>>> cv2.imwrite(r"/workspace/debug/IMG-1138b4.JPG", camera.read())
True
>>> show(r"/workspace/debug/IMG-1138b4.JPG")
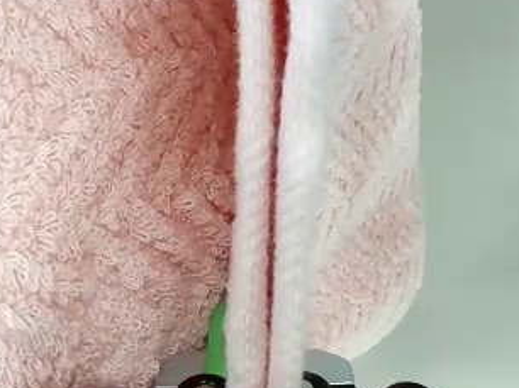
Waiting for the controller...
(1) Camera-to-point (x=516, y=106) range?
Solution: 44.2 cm.
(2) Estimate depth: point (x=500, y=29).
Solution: 42.9 cm.
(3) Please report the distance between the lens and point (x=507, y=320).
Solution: 49.7 cm.
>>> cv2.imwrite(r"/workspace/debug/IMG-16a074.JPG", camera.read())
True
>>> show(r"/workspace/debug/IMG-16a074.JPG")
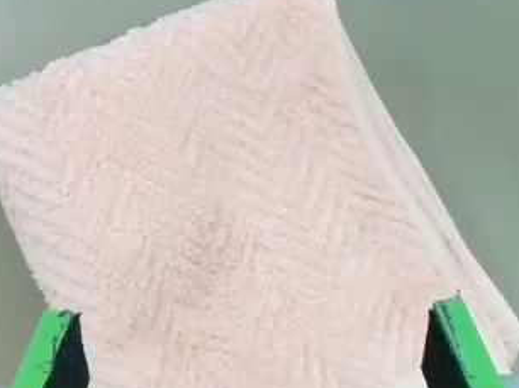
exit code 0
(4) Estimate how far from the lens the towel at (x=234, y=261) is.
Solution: 27.2 cm.
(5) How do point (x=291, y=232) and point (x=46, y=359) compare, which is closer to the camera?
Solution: Point (x=46, y=359).
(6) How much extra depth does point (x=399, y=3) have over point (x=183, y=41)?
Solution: 11.5 cm.
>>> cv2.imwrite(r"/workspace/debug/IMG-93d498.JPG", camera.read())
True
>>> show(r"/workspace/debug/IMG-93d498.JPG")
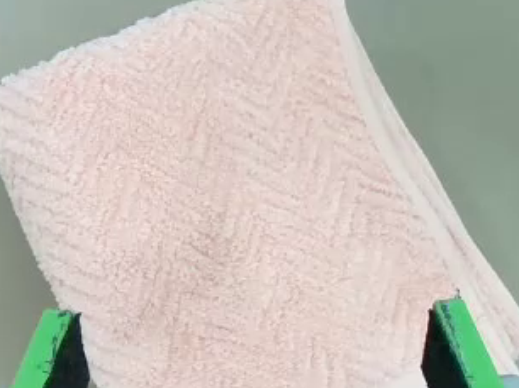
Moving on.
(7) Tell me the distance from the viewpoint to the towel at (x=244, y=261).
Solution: 27.1 cm.
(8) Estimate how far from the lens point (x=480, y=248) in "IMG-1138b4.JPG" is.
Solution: 48.8 cm.
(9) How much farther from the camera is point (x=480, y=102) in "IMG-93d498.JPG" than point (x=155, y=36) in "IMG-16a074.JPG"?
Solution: 11.1 cm.
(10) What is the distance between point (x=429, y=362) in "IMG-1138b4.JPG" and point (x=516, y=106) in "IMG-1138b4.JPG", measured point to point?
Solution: 24.5 cm.
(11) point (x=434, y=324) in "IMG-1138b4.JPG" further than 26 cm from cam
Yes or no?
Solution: Yes.
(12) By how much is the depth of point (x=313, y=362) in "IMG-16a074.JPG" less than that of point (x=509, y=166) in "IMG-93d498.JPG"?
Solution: 12.1 cm.
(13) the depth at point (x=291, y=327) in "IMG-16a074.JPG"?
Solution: 26.9 cm.
